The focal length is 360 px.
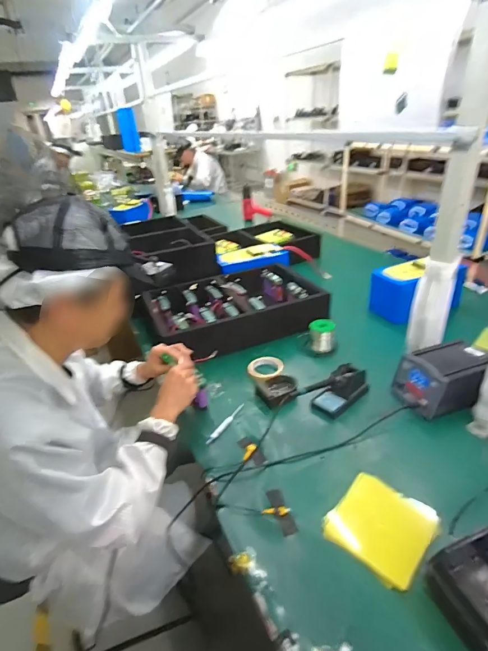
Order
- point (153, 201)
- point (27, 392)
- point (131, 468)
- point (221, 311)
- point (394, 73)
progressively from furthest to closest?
point (153, 201) → point (221, 311) → point (394, 73) → point (131, 468) → point (27, 392)

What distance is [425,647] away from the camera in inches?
18.35

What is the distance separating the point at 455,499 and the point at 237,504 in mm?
447

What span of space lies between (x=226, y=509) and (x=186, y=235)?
44.10 inches

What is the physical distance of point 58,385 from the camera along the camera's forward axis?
639 millimetres

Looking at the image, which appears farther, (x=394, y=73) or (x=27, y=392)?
(x=394, y=73)

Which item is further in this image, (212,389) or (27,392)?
(212,389)

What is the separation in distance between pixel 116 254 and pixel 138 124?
2198mm

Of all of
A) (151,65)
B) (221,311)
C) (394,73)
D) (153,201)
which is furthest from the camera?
(153,201)

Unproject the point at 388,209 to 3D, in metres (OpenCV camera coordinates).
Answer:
(0.956, -0.768, 2.376)

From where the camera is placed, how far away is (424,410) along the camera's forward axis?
2.590 ft

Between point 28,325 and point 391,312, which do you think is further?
point 391,312

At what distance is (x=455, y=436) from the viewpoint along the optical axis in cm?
74.6

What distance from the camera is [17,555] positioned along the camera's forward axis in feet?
2.039

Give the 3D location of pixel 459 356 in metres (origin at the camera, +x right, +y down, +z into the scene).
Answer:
(0.488, 0.071, 0.817)

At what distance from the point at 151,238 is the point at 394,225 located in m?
1.485

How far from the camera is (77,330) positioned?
25.48 inches

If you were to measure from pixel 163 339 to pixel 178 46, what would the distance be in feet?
6.911

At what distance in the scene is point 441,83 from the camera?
0.664m

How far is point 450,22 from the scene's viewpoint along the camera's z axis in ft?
2.063

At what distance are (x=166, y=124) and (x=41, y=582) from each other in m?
2.142

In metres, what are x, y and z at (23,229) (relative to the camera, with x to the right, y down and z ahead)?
(-0.340, -0.148, 0.554)

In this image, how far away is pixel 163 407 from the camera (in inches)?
29.44
